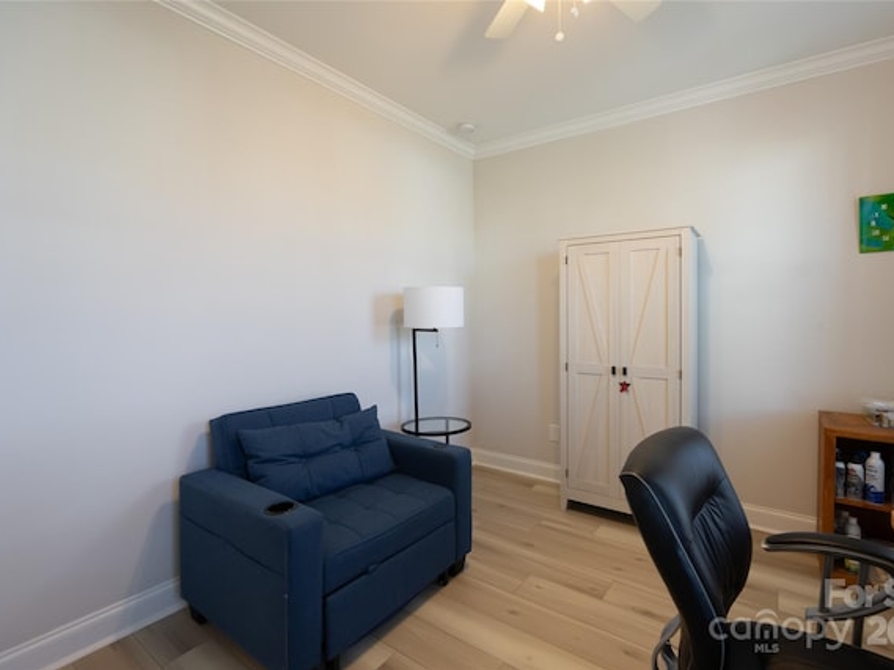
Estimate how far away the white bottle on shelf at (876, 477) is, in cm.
212.3
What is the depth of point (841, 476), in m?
2.219
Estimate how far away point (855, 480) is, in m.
2.186
